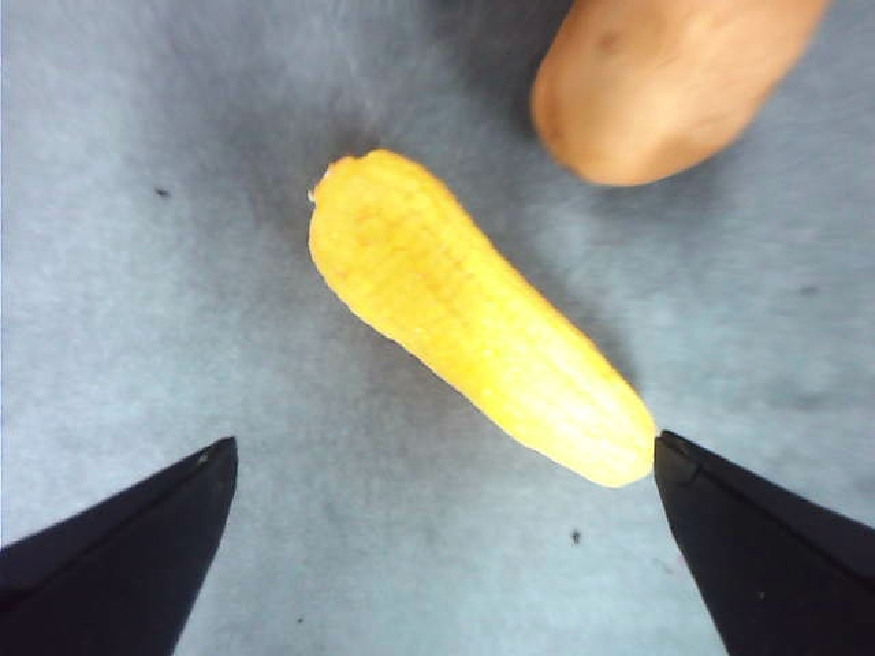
Operator: Estimate how much forward motion is left before the fingertips draw level with the stubby yellow corn cob at (472, 313).
a. 1.8 in b. 0.8 in
Robot: a. 1.8 in
Operator: tool tip to the orange-brown tuber at (663, 81), distance please
a. 4.1 in b. 1.3 in c. 2.3 in d. 7.3 in
Robot: a. 4.1 in
Operator: How far do the fingertips need to slide left or right to match up with the stubby yellow corn cob at (472, 313) in inches?
Robot: 0.3 in to the right.
Operator: wrist view, how much up or down to line the jaws with the stubby yellow corn cob at (472, 313) in inches?
Robot: 0.6 in up.
